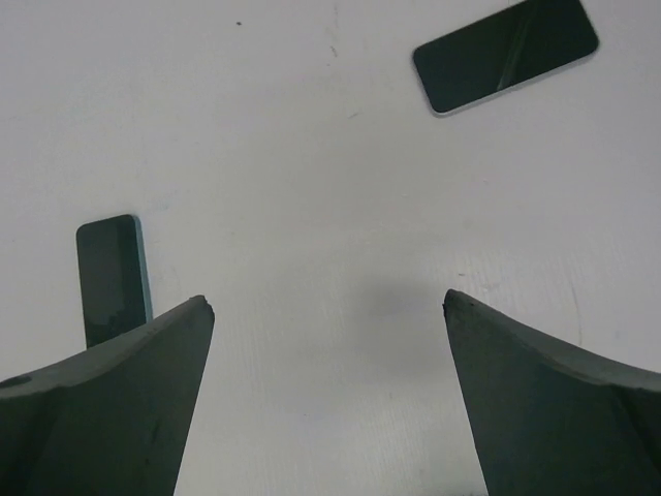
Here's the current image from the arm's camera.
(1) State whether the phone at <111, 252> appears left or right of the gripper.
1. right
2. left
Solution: 2. left
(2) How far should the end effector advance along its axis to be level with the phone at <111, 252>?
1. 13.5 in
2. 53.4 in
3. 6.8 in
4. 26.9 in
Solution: 3. 6.8 in
